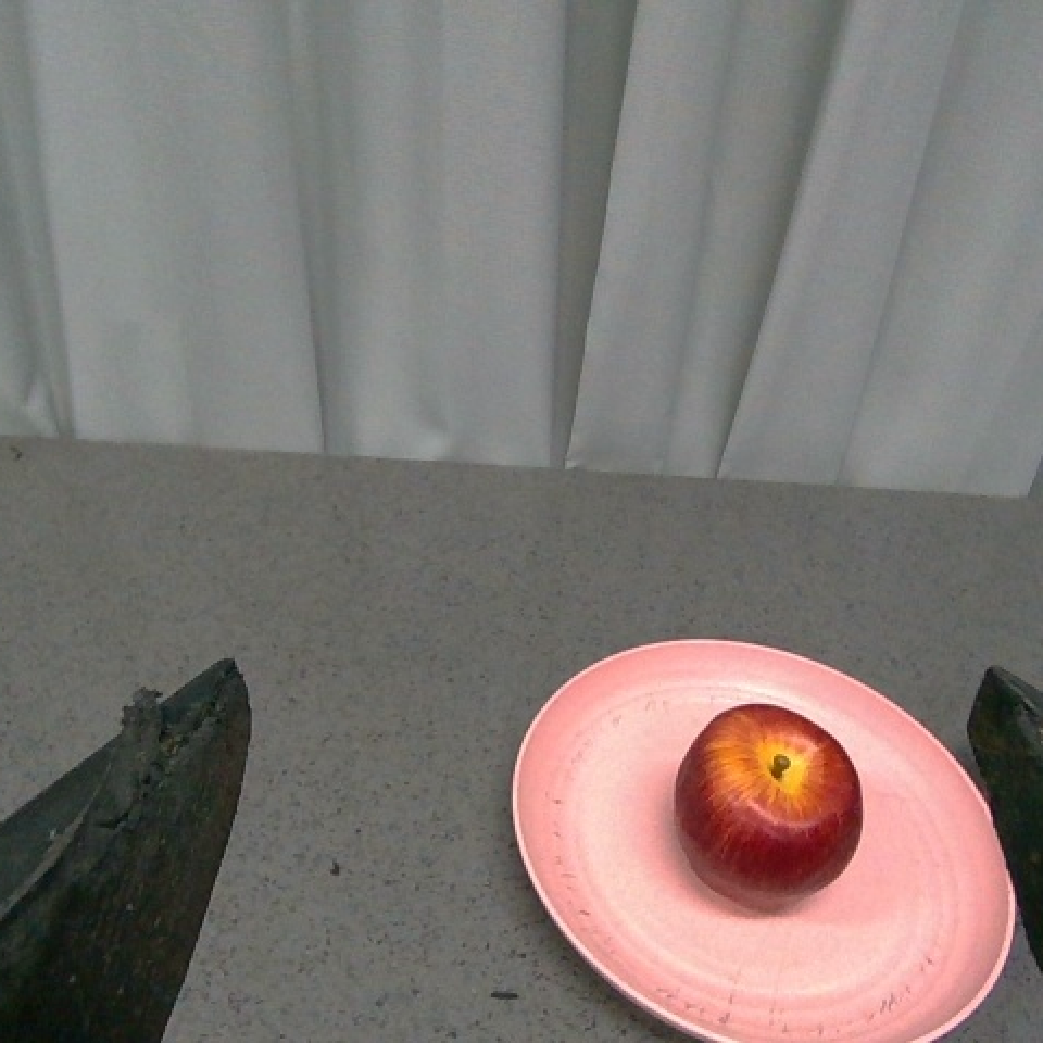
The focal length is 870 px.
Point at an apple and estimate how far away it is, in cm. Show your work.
Position in the image: (768, 787)
Edge pixels: (680, 764), (853, 851)
Span in the image = √((853 - 680)² + (851 - 764)²) = 194 px
Real span ≈ 7.6 cm
Distance from the camera = focal length × real span / span in the image = 870 × 7.6 / 194 = 34.1 cm
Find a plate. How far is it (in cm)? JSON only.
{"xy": [883, 957], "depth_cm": 36.5}
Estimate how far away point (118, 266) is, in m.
0.62
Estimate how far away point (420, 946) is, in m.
0.36
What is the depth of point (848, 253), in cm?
60.5
